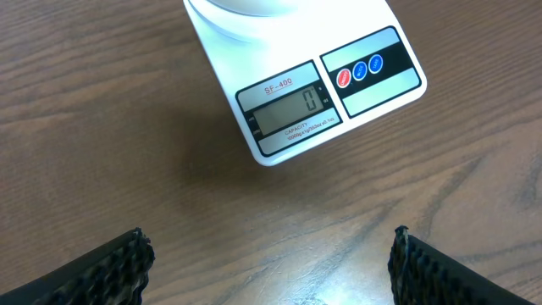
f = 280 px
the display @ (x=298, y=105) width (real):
2.0 cm
